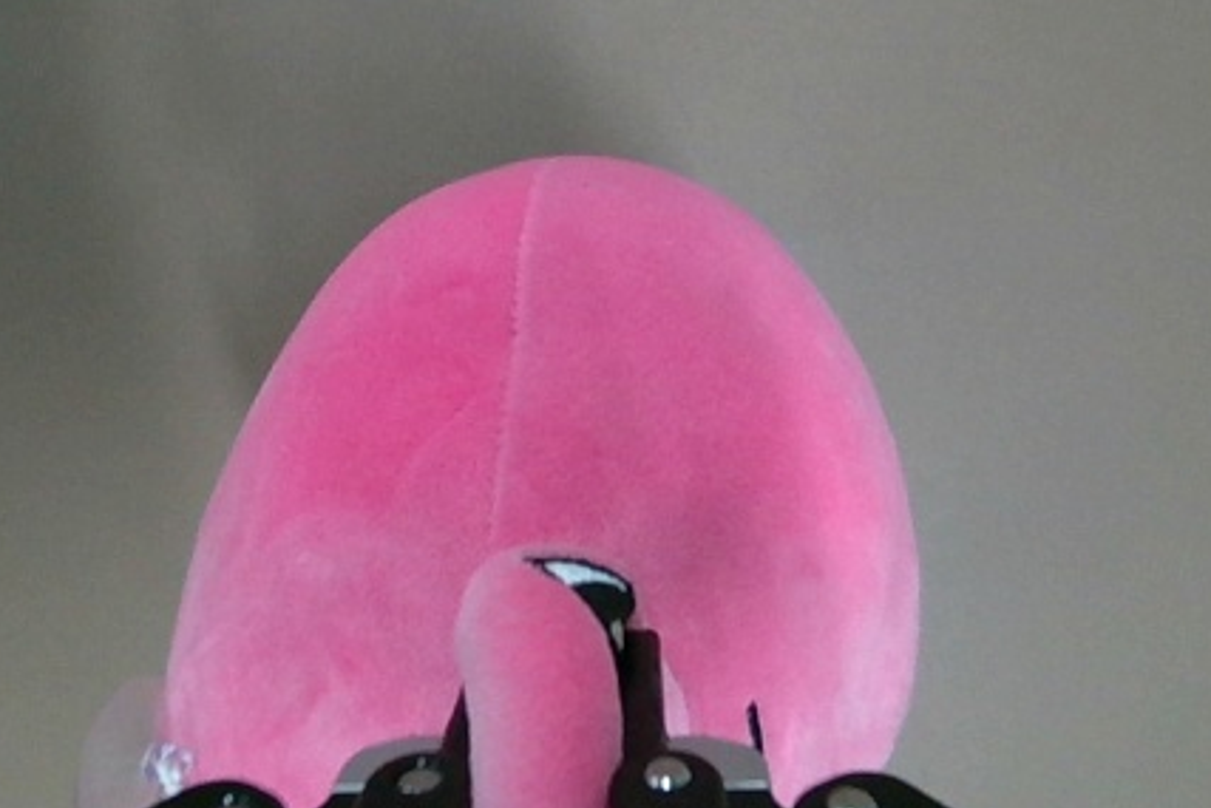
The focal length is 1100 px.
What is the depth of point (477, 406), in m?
0.201
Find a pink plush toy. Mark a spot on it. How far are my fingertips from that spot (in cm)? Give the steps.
Where the fingertips would meet: at (570, 690), depth ≈ 16.4 cm
Pink plush toy: at (568, 358), depth ≈ 20.8 cm
Ahead = object depth - fingertip depth = 20.8 - 16.4 = 4.4 cm
Right of the fingertips ≈ -0.3 cm
Down from the fingertips ≈ -4.7 cm
Straight-line distance = sqrt(ahead^2 + right^2 + down^2) = sqrt(4.4^2 + (-0.3)^2 + (-4.7)^2) = 6.4 cm
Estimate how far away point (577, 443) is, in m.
0.198
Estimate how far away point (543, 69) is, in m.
0.376
